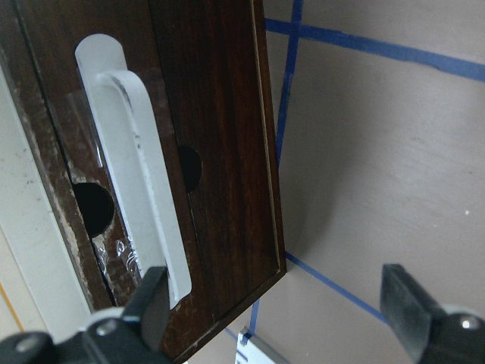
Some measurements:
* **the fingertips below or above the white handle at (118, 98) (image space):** below
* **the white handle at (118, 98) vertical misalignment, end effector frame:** up 75 mm
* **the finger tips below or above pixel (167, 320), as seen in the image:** above
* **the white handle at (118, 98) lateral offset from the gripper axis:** left 85 mm
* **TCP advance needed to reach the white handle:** 53 mm
